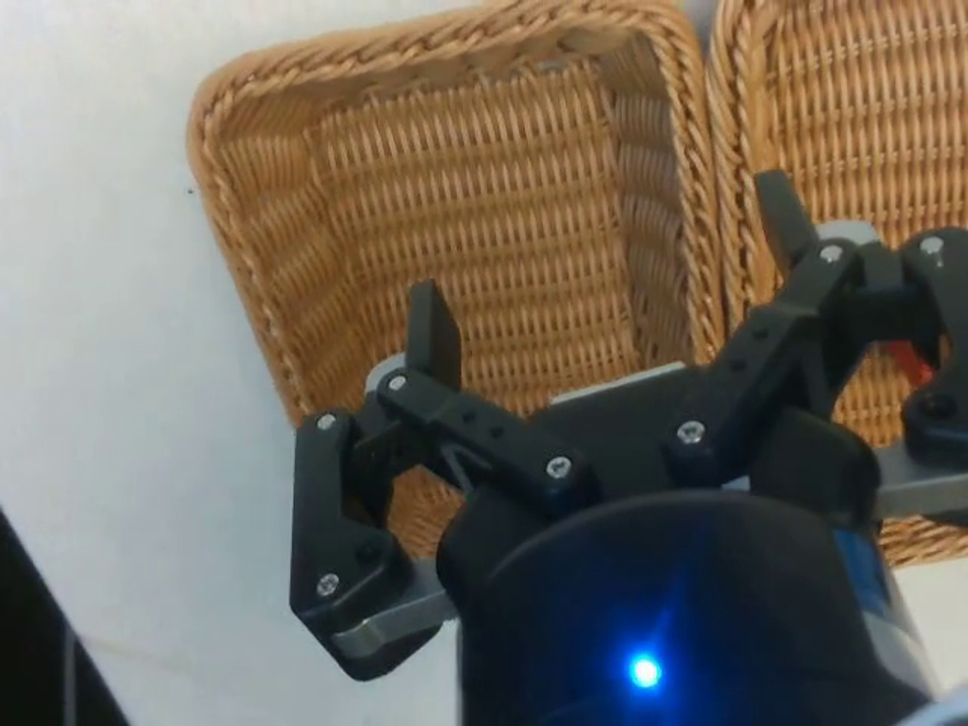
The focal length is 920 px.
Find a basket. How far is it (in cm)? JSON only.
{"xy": [508, 152], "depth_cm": 40.1}
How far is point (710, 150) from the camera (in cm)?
34.6
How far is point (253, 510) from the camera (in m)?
0.532
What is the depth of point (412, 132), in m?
0.399
